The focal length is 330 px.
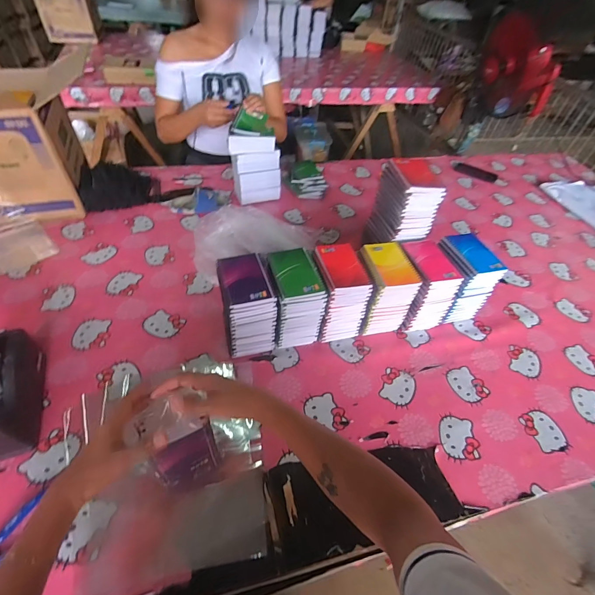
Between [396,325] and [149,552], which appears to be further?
[396,325]

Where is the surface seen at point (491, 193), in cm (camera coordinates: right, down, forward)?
(76.4, -41.1, 131.4)

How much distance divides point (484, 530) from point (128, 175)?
1876 millimetres

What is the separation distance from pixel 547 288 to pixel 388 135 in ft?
6.67

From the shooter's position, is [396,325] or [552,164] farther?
[552,164]

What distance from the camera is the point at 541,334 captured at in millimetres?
853

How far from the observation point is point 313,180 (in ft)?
3.82

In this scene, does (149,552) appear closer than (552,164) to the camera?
Yes

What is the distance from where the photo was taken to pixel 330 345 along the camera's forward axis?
75.9 cm

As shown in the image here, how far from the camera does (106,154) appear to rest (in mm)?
2208

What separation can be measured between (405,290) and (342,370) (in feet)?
0.71

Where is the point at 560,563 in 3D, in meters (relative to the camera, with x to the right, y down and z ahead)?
(1.093, 1.104, 1.386)

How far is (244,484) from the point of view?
55.9 centimetres

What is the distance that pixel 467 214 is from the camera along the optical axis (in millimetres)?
1232

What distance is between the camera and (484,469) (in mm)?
610

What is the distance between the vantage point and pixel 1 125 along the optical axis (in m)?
0.78

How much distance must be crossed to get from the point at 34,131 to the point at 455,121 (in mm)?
2434

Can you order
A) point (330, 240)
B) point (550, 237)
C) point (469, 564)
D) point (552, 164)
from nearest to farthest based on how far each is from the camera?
point (469, 564)
point (330, 240)
point (550, 237)
point (552, 164)

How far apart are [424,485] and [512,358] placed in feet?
1.30

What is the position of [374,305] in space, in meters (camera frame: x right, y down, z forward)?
(0.163, 0.017, 0.710)

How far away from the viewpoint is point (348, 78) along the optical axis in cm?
234.6

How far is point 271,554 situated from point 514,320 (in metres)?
0.78

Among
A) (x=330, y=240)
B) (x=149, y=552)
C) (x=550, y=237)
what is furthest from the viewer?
(x=550, y=237)
